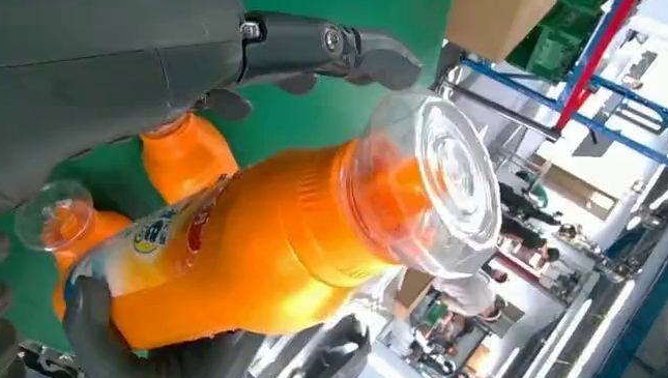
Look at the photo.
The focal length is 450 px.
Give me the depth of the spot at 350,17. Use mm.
571 mm.
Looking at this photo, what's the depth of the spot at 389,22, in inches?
26.5 in.
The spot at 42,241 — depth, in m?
0.321 m.
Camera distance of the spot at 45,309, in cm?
40.0 cm.
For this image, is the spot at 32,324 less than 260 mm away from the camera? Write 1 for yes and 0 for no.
0
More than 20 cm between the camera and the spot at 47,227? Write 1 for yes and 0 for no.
1
